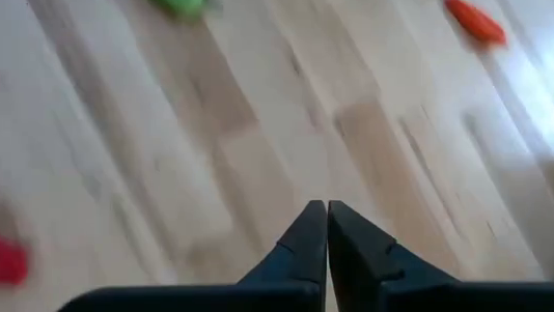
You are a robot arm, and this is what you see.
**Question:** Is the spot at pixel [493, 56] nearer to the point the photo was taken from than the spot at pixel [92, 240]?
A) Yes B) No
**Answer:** B) No

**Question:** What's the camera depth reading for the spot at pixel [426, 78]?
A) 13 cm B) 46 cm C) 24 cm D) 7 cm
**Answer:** C) 24 cm

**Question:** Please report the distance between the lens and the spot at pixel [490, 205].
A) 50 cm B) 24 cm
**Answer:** B) 24 cm

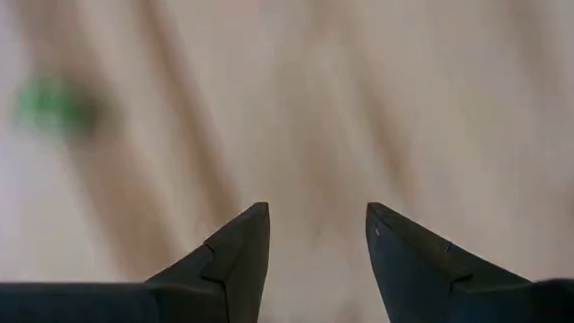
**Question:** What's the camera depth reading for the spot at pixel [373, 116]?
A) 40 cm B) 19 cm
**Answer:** B) 19 cm

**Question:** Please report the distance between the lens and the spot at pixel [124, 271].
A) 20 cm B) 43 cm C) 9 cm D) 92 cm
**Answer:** A) 20 cm

